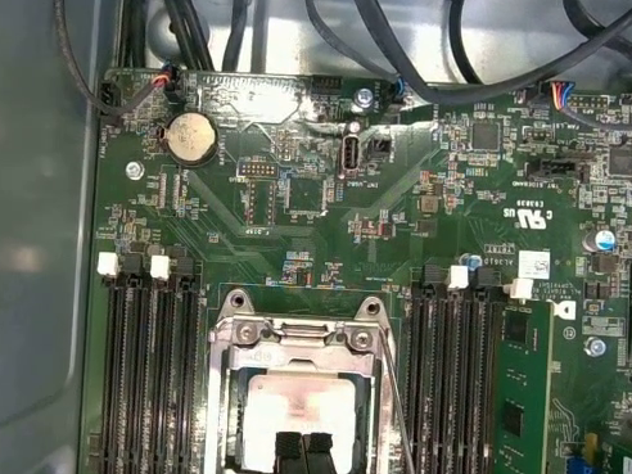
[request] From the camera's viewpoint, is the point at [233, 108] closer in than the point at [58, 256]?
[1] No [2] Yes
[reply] 1
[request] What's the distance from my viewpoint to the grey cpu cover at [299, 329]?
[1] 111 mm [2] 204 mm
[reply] 2
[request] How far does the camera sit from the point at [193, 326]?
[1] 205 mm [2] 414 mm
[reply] 1
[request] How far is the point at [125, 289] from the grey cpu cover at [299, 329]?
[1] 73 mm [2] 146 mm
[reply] 1
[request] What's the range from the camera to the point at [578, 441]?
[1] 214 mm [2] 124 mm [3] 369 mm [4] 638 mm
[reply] 1
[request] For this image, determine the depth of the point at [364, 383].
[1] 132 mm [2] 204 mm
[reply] 2
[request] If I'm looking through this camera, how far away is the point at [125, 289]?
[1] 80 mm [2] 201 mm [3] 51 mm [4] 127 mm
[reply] 2
